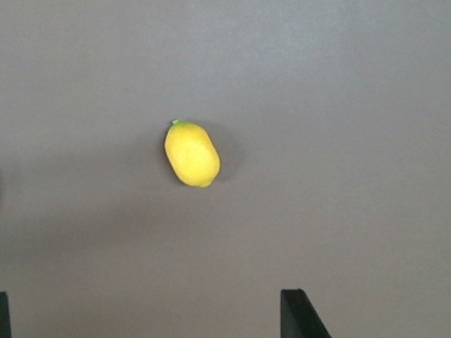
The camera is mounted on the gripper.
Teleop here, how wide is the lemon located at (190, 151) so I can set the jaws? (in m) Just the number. 0.058
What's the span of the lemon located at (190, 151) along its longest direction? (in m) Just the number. 0.093
